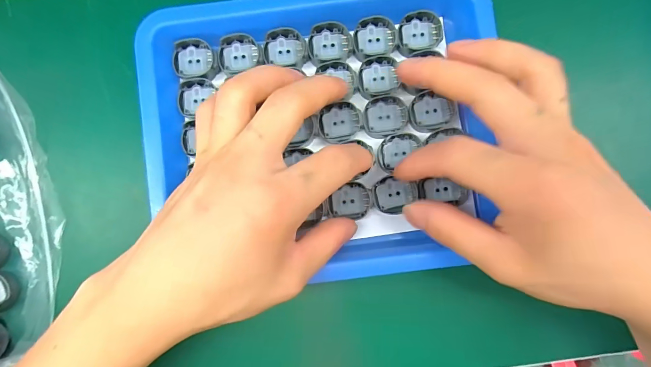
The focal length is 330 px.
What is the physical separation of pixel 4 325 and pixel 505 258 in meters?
0.308

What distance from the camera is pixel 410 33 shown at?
0.719 ft

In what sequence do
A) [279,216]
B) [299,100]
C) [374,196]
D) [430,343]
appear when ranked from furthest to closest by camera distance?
[430,343] → [374,196] → [299,100] → [279,216]

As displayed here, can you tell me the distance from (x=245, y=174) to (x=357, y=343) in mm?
190

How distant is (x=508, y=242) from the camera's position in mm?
152

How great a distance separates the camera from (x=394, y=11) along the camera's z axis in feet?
0.708

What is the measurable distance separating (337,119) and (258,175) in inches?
3.57

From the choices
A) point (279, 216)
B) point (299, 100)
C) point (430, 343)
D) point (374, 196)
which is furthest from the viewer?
point (430, 343)

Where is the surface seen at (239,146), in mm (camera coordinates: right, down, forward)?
(-39, -17, 149)

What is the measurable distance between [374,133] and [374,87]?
30mm

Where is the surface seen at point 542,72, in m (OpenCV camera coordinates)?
(0.102, -0.052, 0.158)

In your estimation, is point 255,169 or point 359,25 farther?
point 359,25

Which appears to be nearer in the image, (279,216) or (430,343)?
(279,216)

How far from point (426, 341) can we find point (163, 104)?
0.250 meters

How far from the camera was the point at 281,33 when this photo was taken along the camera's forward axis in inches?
8.62

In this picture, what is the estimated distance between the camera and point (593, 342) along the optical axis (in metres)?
0.202

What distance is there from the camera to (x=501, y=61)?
0.165m

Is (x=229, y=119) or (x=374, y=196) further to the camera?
(x=374, y=196)

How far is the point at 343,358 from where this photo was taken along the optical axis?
0.264 meters

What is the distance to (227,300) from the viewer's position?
5.67 inches

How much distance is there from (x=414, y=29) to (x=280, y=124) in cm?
12.6

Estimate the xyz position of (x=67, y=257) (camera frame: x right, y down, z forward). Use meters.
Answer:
(-0.167, 0.048, 0.217)

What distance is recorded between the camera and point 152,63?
0.203 metres
